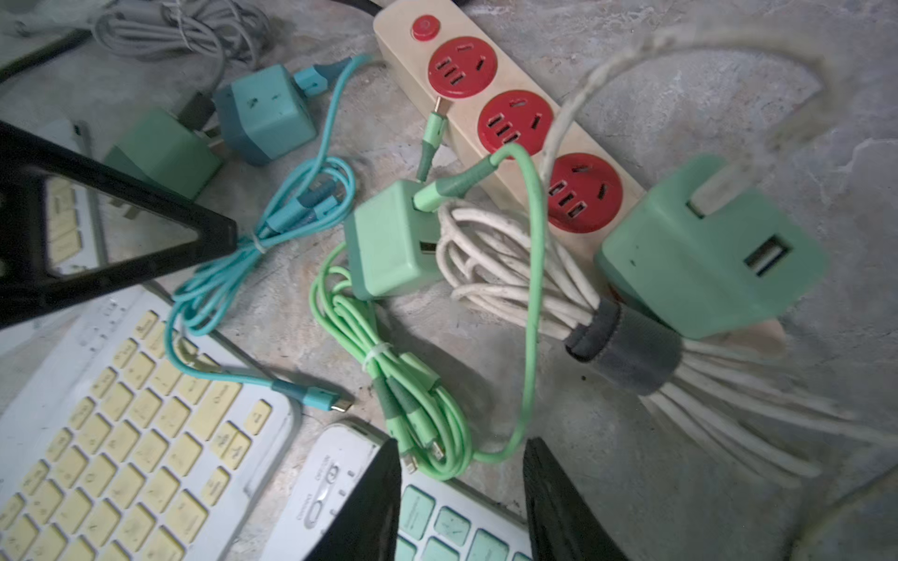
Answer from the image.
With a depth crop keeping only points closer than some threshold, which of the cream power strip or the mint charger could be kept while the other is removed?
Answer: The mint charger
If someone looked at this image through the back of the sheet, on which side of the cream power strip would they see the mint charger, right or left?
Answer: Left
A speaker who always confuses left and right asks for 'the right one' of the cream power strip and the mint charger in this picture. Which do they actually want, the mint charger or the cream power strip?
Answer: The cream power strip
